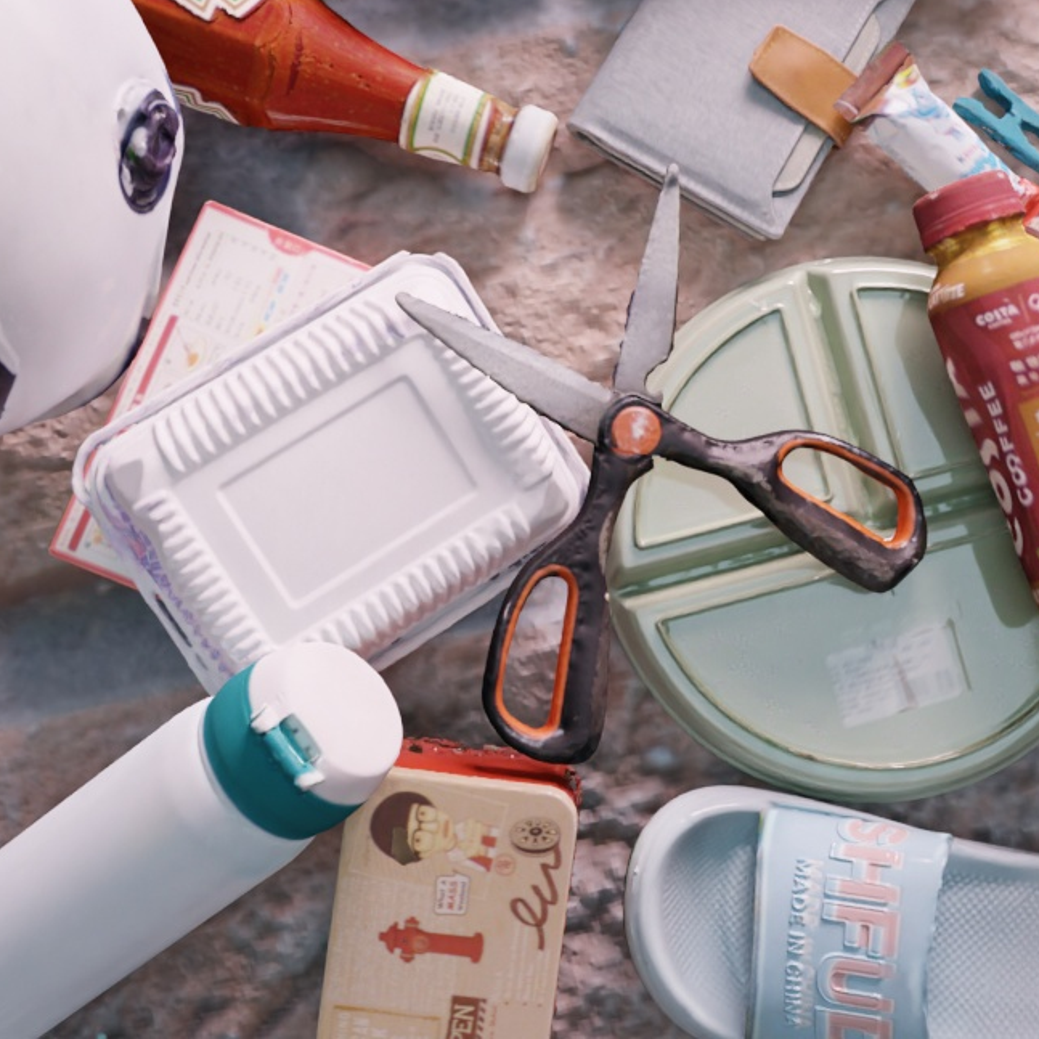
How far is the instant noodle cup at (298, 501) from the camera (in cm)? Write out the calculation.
Edge pixels: (122, 560), (494, 325)
Actual size across the line of sight ≈ 16.8 cm
Apparent size = √((494 - 122)² + (560 - 325)²) = 440 px
Focal length ≈ 1470 px
Depth = focal length × actual size / apparent size = 1470 × 16.8 / 440 = 56.1 cm
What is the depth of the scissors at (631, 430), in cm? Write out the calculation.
Edge pixels: (664, 176), (892, 590)
Actual size across the line of sight ≈ 17.8 cm
Apparent size = √((892 - 664)² + (590 - 176)²) = 473 px
Depth = focal length × actual size / apparent size = 1470 × 17.8 / 473 = 55.3 cm
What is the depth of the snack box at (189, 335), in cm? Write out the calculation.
Edge pixels: (286, 230), (123, 585)
Actual size across the line of sight ≈ 15.9 cm
Apparent size = √((286 - 123)² + (585 - 230)²) = 391 px
Depth = focal length × actual size / apparent size = 1470 × 15.9 / 391 = 59.8 cm
